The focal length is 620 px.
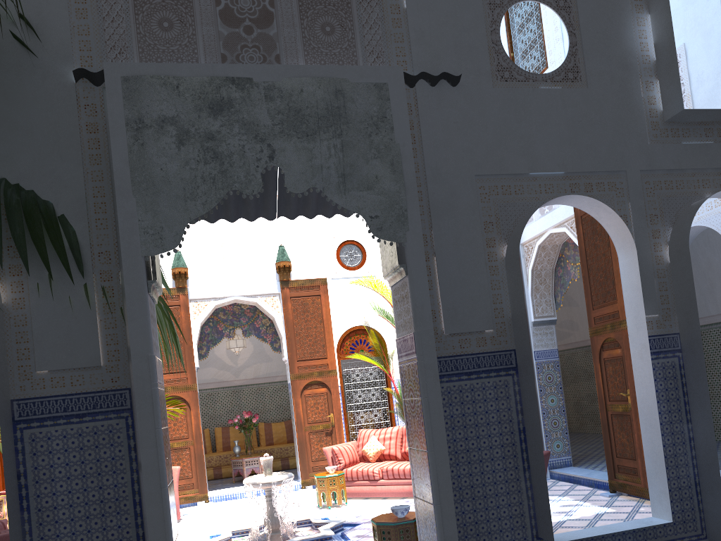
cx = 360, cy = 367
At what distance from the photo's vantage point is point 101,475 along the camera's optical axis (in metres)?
2.61

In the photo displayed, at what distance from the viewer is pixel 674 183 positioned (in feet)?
11.0

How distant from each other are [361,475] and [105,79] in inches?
179

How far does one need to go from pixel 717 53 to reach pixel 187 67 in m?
3.20

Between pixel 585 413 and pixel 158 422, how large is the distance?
8.26 metres

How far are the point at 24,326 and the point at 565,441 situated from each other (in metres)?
5.13

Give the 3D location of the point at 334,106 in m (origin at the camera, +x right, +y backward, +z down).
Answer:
(-0.11, -2.64, -1.12)

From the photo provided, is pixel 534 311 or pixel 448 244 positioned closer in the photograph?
pixel 448 244

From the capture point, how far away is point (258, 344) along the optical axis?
381 inches

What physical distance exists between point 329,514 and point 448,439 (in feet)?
9.73

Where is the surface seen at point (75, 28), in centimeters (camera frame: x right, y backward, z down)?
(-125, -271, -149)

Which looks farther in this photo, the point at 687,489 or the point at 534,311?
the point at 534,311

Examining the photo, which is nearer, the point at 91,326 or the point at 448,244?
the point at 91,326

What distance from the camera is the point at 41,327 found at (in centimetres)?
259

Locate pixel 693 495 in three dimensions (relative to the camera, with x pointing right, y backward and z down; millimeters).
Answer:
(1750, -3244, 671)

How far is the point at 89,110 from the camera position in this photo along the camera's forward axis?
270 centimetres

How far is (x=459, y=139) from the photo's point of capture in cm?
308

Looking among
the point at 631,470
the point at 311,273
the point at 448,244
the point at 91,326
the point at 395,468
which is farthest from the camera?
the point at 311,273

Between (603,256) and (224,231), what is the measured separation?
4.41 meters

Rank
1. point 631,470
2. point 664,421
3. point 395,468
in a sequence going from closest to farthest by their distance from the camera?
point 664,421 → point 631,470 → point 395,468

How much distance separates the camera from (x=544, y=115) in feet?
10.5

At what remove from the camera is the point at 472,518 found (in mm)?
2965

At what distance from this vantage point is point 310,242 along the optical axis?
7617 mm
